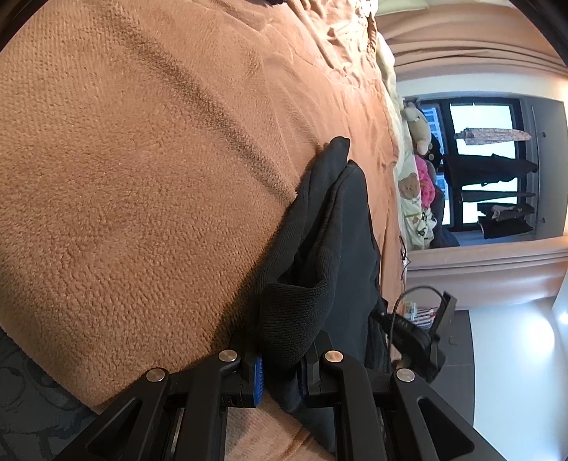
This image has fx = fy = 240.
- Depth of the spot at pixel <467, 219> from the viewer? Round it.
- 207 cm
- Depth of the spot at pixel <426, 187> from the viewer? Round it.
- 158 cm
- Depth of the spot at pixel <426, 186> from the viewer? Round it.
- 158 cm
